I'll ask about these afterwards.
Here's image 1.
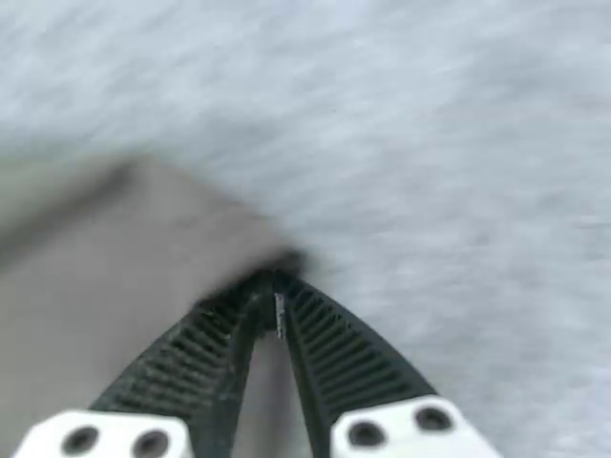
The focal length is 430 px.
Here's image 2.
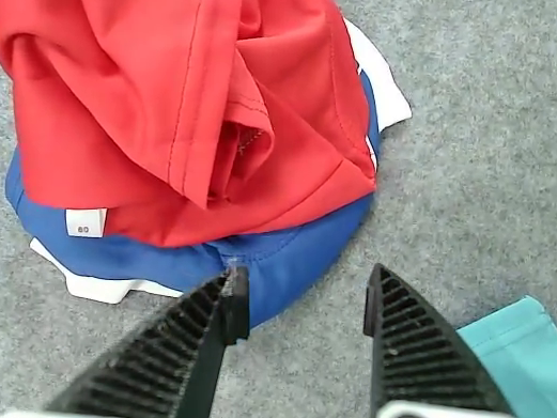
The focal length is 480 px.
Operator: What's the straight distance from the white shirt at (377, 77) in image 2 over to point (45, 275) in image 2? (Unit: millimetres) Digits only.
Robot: 234
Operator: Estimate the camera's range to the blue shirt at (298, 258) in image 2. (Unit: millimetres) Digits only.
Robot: 261
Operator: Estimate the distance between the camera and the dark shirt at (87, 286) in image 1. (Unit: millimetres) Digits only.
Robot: 134
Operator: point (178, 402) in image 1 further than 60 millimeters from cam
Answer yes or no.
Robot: Yes.
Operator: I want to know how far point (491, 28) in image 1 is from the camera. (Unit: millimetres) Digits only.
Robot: 141
